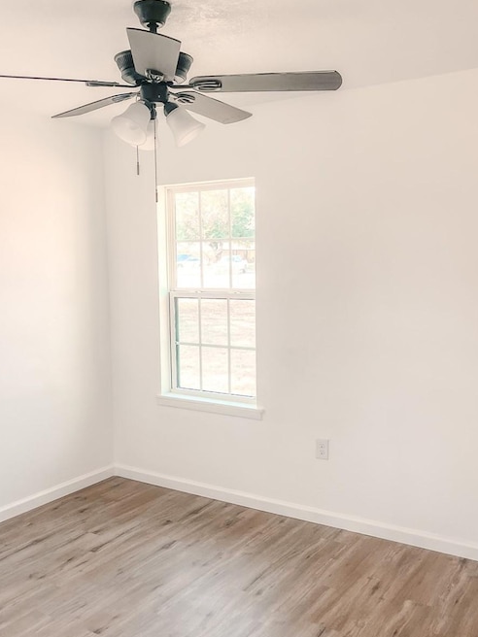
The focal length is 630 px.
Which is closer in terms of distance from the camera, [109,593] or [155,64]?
[155,64]

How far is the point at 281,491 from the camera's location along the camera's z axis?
385 centimetres

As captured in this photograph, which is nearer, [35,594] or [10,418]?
[35,594]

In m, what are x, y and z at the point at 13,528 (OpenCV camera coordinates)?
(-1.33, 1.24, 3.64)

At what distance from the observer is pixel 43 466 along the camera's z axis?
400 centimetres

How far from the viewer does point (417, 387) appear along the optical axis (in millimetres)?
3350

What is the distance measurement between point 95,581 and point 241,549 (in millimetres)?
792

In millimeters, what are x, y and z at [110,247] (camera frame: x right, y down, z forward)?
(-910, -504, 4414)

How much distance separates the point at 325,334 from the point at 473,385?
84 cm

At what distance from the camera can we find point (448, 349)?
3249 millimetres

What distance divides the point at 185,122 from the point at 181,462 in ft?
8.33

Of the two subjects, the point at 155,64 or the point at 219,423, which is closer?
the point at 155,64

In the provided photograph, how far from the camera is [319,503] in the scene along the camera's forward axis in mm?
3719

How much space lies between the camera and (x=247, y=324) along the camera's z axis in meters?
4.01

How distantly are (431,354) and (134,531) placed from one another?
6.39 feet

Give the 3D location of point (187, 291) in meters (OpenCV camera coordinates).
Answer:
(-0.35, -0.18, 4.22)

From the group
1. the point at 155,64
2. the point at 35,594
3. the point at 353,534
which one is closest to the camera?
the point at 155,64

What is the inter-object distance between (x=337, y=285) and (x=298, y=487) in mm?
1246

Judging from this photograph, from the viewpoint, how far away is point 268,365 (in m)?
3.82

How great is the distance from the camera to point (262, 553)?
10.9 ft

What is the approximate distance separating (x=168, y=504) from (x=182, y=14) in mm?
2871

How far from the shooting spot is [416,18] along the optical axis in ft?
7.98

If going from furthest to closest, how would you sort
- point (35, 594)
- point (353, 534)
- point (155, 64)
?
point (353, 534)
point (35, 594)
point (155, 64)
